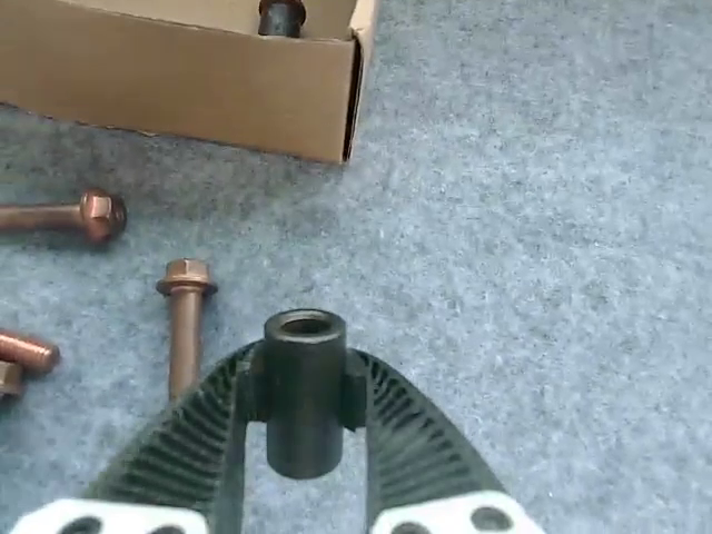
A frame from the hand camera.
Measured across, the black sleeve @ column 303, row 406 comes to 0.020 m.
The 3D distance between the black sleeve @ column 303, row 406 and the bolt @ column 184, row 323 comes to 0.072 m.
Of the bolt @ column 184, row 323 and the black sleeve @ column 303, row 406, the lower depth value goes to the black sleeve.
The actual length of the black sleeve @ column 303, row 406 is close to 0.039 m.
